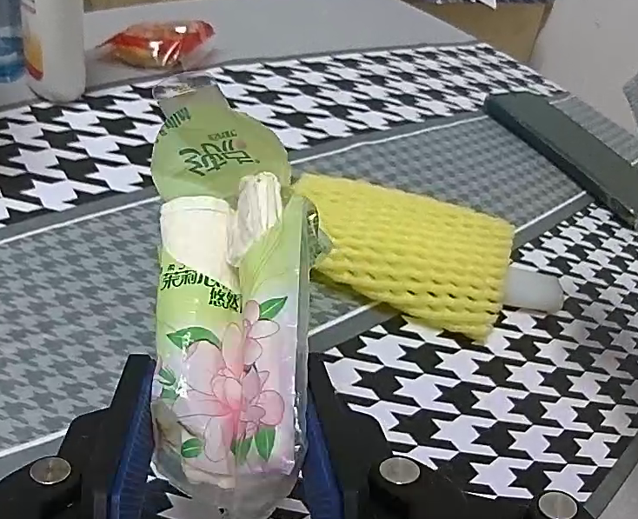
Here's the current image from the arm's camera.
Q1. How far is it from the spot at (x=405, y=240) over to the spot at (x=249, y=183)?
(a) 4.2cm
(b) 6.0cm
(c) 8.6cm
(d) 12.2cm
A1. d

Q2. For this image, determine the depth of the spot at (x=420, y=253).
(a) 13.5cm
(b) 22.8cm
A2. b

Q3. camera to the spot at (x=627, y=282) distance pls
(a) 28.4cm
(b) 17.5cm
(c) 10.8cm
(d) 6.7cm
A3. a

Q4. How far does the spot at (x=223, y=29) lie from the point of view of this shot?
(a) 253.3cm
(b) 140.6cm
(c) 78.0cm
(d) 43.3cm
A4. d

Q5. What's the depth to the spot at (x=405, y=240)?
(a) 42.7cm
(b) 12.6cm
(c) 78.6cm
(d) 23.1cm
A5. d

Q6. Distance of the spot at (x=249, y=183) from the lens?
(a) 7.2cm
(b) 12.3cm
A6. b

Q7. The spot at (x=390, y=289) nearer to the lens than the spot at (x=567, y=178)?
(a) Yes
(b) No
A7. a

